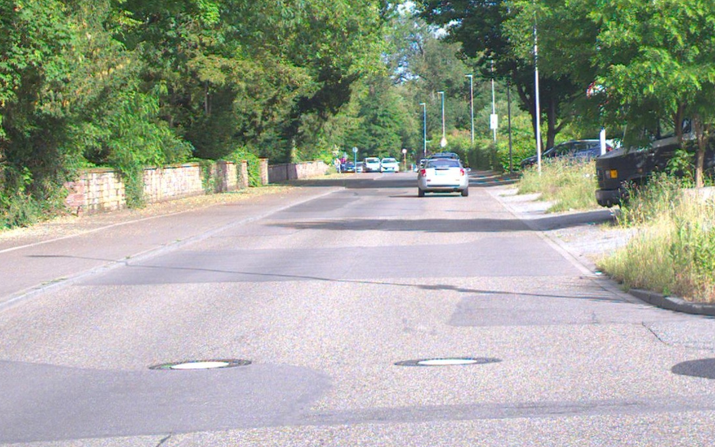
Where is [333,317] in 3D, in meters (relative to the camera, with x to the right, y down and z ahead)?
(-0.22, 0.87, 21.05)

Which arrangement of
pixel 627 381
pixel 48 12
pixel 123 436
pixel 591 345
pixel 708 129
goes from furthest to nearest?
pixel 708 129 → pixel 48 12 → pixel 591 345 → pixel 627 381 → pixel 123 436

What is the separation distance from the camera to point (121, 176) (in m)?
60.7

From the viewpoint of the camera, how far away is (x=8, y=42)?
39.8 metres

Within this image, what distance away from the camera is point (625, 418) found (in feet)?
39.2

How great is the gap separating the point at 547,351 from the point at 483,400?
13.2ft

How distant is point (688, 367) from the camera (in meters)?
15.1

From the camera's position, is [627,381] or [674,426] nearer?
[674,426]

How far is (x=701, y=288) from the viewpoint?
2142cm

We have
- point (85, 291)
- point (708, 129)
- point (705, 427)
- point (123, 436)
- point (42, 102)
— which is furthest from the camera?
point (42, 102)

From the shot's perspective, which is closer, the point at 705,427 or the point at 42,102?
the point at 705,427

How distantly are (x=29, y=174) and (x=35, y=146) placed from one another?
69 centimetres

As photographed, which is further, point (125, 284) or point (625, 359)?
point (125, 284)

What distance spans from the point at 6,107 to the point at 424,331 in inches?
895

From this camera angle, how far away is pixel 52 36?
133 feet

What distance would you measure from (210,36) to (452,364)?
51171 millimetres

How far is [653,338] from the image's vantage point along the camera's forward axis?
1814 centimetres

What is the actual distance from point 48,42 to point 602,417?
105 ft

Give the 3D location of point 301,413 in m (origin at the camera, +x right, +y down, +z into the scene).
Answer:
(-0.32, 1.09, 12.98)

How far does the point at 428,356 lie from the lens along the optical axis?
1697cm

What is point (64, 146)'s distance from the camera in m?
54.2

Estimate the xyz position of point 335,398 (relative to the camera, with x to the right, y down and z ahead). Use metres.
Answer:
(-0.14, 1.07, 13.83)

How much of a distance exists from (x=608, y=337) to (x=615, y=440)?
734 cm
